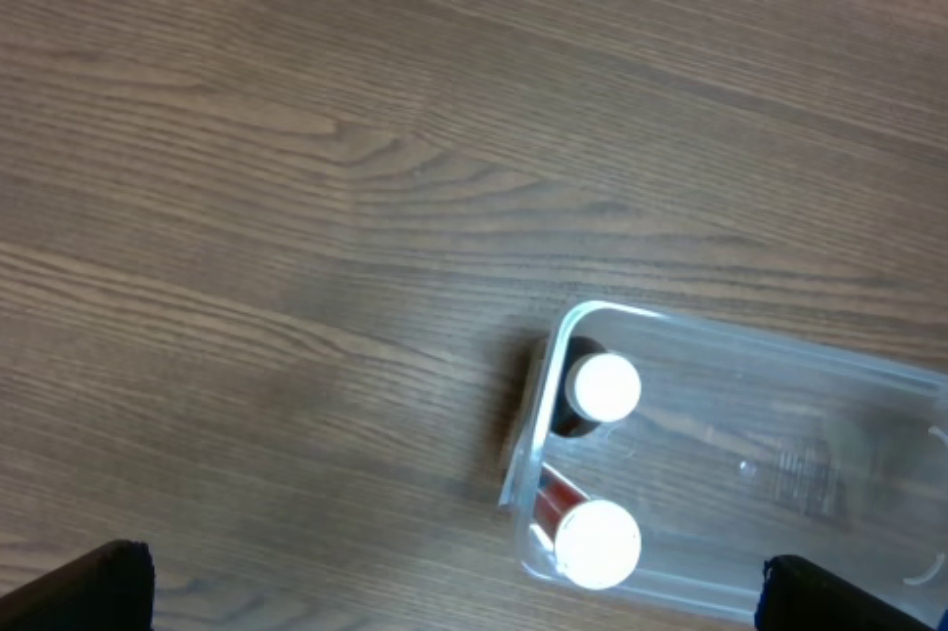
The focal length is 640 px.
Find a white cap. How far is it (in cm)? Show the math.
Location: (597, 540)
Edges: (597, 501), (597, 588)
Apparent size = 588 - 501 = 87 px
Actual size ~ 3.4 cm
Depth = focal length * actual size / apparent size = 640 * 3.4 / 87 = 25.0 cm
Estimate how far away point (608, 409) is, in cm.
27.4
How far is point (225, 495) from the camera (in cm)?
37.0
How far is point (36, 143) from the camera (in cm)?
37.0
